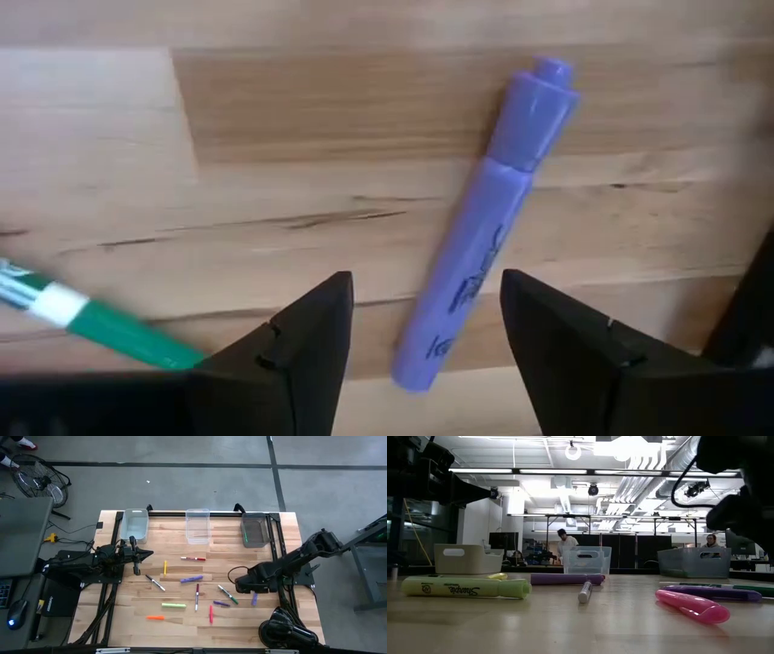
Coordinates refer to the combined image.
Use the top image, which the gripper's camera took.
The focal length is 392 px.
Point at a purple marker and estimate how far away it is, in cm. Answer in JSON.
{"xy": [485, 230], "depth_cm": 12.5}
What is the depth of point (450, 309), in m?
0.139
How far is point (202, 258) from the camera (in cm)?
13.2
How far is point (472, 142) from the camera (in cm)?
12.2
